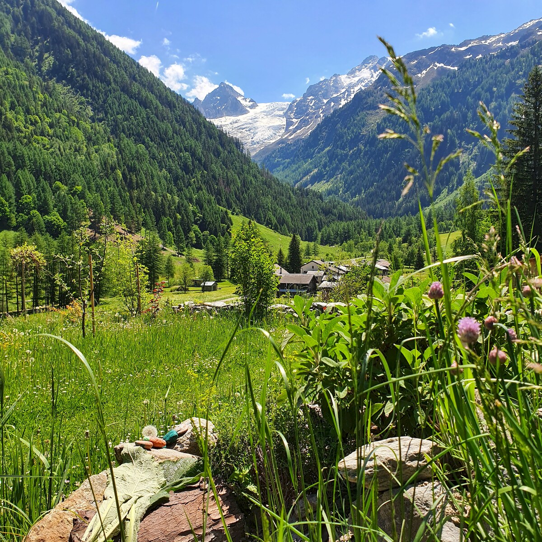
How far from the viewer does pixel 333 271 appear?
51.4 ft

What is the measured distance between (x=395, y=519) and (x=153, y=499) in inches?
44.7

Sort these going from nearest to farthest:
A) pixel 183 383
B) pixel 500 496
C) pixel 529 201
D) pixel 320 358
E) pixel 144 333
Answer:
pixel 500 496
pixel 320 358
pixel 183 383
pixel 144 333
pixel 529 201

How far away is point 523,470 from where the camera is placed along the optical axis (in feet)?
2.32

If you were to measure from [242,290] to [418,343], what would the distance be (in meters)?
10.9

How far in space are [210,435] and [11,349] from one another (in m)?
4.55

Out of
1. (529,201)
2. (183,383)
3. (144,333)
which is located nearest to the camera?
(183,383)

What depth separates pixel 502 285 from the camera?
0.63 m

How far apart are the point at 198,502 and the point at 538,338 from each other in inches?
69.6

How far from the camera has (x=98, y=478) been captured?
2033mm

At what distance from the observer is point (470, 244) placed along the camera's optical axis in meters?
1.12

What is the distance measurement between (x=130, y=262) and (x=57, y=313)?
779cm

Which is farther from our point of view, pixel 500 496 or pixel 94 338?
pixel 94 338

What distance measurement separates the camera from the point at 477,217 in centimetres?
498

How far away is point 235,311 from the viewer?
31.3 ft

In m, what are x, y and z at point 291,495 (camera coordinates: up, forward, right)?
(-1.21, 1.98, 0.11)

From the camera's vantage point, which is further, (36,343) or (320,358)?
(36,343)

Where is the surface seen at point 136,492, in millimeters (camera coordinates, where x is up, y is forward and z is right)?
(-1129, 1879, -686)

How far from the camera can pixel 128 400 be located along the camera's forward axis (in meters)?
3.85

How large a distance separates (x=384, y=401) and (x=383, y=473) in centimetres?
41

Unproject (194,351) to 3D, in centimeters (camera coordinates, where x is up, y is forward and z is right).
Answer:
(-133, 605, -126)

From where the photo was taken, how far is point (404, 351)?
5.17ft

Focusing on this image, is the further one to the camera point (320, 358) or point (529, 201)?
point (529, 201)
